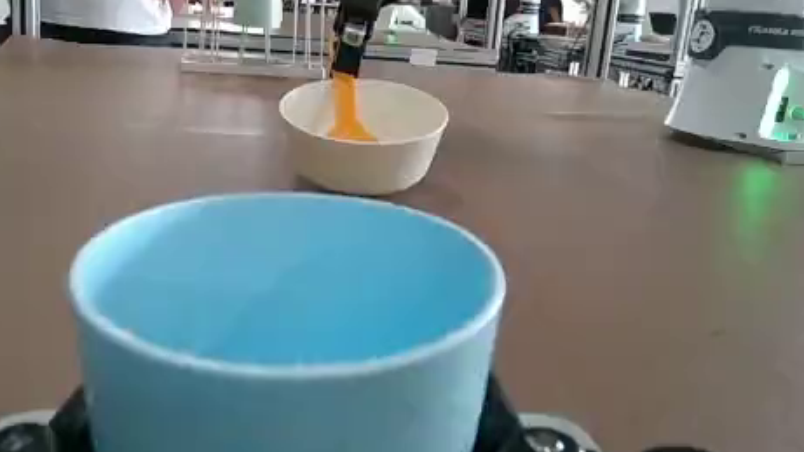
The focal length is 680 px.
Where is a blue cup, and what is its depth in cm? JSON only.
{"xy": [286, 349], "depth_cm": 14.9}
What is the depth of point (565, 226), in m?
0.428
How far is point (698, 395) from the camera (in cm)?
24.4
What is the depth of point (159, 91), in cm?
82.7
